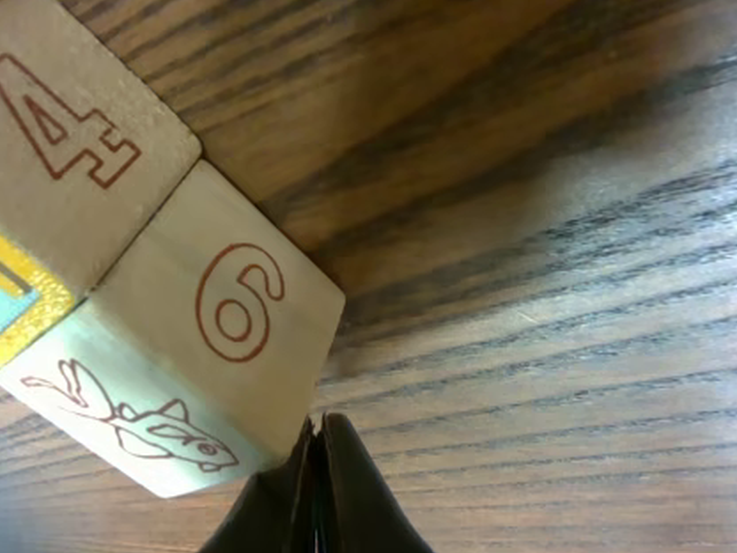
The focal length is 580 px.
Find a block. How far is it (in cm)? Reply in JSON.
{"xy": [170, 374], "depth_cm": 6.5}
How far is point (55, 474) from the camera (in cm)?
17.4
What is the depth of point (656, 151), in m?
0.063
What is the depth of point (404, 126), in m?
0.071
